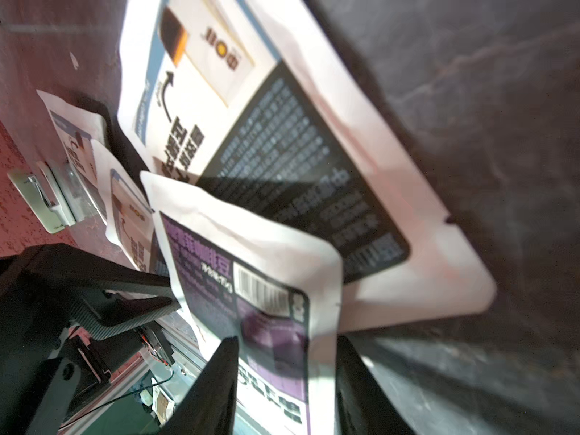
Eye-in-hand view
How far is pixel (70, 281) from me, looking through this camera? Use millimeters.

121 millimeters

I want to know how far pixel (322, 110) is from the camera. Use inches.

2.2 inches

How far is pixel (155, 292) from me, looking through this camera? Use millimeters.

135 millimeters

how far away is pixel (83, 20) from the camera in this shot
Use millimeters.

113 millimeters

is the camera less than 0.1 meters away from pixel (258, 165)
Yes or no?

yes

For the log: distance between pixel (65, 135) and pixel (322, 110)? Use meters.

0.211 meters

